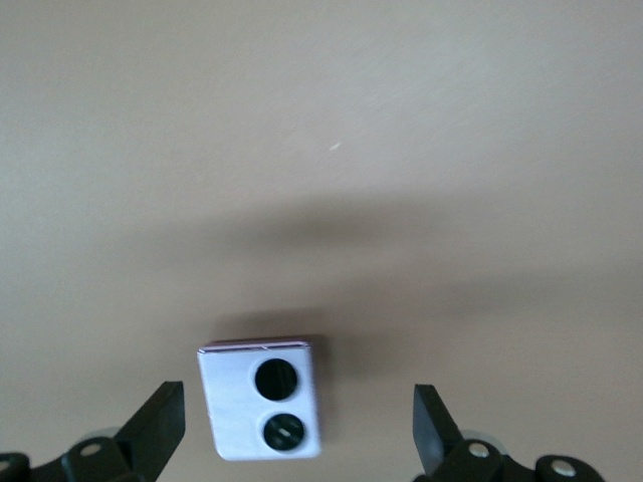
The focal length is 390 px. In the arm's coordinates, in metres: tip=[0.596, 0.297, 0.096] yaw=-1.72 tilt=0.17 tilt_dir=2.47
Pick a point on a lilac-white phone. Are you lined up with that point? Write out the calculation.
Lilac-white phone: at (260, 398)
Spot straight below the gripper: (322, 303)
Error right in the image: about -0.041 m
Error up in the image: about -0.062 m
Image right, in the arm's axes = (cos(yaw), sin(yaw)) = (cos(-1.72), sin(-1.72)) = (-0.149, -0.989)
Image up, in the arm's axes = (-sin(yaw), cos(yaw)) = (0.989, -0.149)
Move = error right * image right + error up * image up = -0.041 * (-0.149, -0.989) + (-0.062) * (0.989, -0.149) = (-0.055, 0.050) m
Target = tip + move = (0.596, 0.297) + (-0.055, 0.050) = (0.541, 0.347) m
Length of the move = sqrt((-0.055)^2 + 0.050^2) = 0.074 m
Lined up (within 0.02 m)? 0.074 >= 0.02, so no
